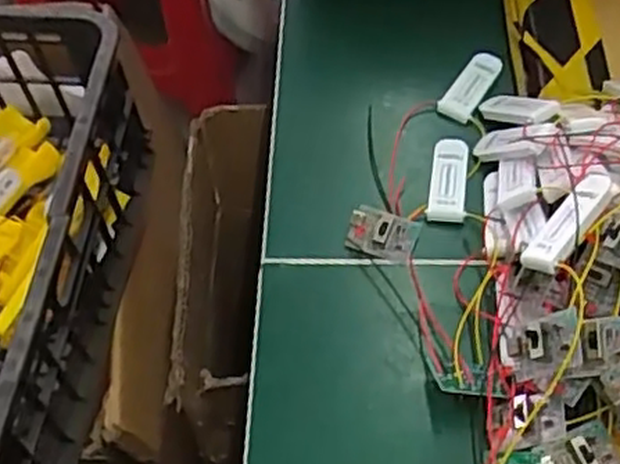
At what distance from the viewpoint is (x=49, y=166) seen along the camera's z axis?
727 millimetres

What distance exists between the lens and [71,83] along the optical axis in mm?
761

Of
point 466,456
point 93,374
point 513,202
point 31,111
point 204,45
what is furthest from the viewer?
point 204,45

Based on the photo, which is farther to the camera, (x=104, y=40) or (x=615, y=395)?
(x=104, y=40)

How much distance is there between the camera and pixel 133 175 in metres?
0.734

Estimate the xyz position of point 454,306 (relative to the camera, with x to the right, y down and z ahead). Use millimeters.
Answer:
(74, 38, 404)

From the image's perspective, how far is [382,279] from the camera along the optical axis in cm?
42.0

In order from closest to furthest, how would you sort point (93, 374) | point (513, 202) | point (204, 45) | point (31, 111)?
point (513, 202)
point (93, 374)
point (31, 111)
point (204, 45)

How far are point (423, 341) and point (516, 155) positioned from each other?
0.117 meters

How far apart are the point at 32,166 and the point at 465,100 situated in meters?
0.412

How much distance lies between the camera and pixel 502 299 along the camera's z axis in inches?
15.33

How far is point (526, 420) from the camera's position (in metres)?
0.338

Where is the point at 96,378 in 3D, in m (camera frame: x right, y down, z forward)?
(-0.163, 0.114, 0.634)

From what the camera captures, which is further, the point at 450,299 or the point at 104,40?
the point at 104,40

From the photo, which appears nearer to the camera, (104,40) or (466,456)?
(466,456)

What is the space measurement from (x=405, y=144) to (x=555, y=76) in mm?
101

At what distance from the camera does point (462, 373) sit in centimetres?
37.0

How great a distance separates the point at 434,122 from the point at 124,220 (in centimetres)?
33.2

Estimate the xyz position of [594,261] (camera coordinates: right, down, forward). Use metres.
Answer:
(0.128, 0.013, 0.348)

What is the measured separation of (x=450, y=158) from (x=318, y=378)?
152mm

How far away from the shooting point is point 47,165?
724mm

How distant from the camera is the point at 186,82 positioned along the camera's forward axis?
55.75 inches

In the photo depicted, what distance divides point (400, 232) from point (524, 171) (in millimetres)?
74
